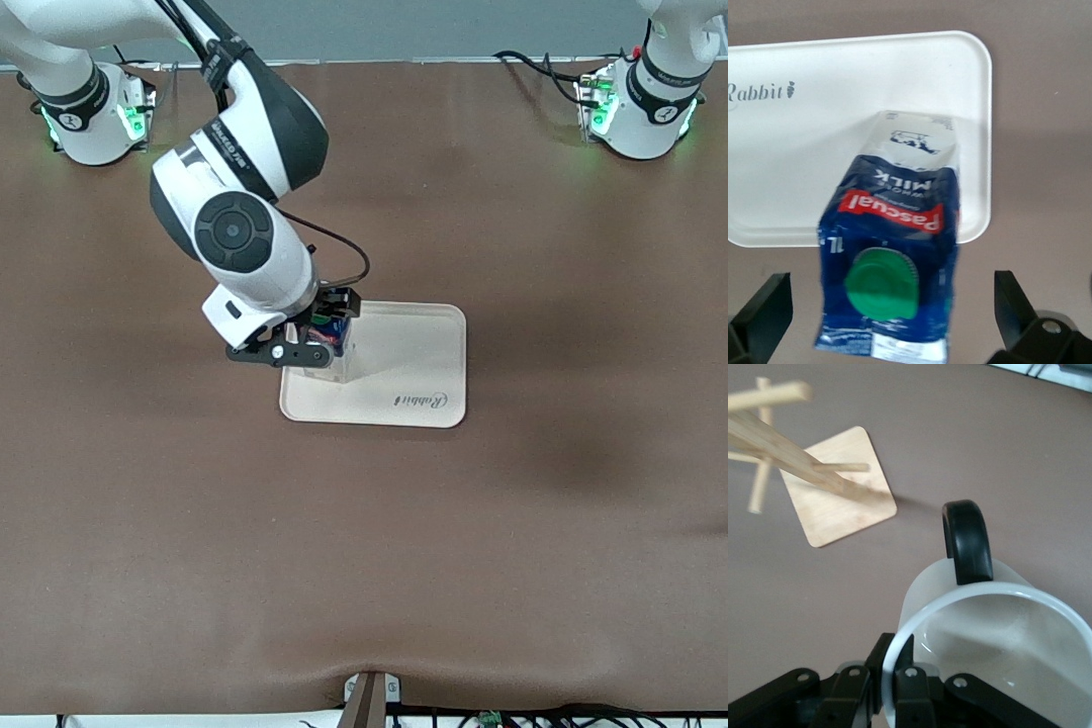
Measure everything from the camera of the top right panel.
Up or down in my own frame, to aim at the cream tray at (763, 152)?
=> Up.
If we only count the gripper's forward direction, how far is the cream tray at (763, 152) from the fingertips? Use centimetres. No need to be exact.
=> 20 centimetres.
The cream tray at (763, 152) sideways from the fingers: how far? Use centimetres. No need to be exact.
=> Left: 14 centimetres.
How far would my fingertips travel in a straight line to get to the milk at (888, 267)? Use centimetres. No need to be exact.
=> 1 centimetre.
